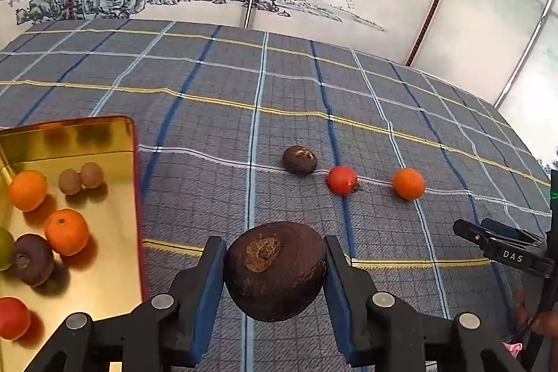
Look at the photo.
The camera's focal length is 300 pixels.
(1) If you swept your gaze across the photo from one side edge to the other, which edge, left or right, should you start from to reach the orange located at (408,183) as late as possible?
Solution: left
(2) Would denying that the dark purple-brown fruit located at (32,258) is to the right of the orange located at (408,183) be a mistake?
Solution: no
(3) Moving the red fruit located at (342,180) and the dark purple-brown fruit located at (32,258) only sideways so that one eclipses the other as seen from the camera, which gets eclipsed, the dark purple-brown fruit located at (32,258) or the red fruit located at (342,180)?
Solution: the red fruit
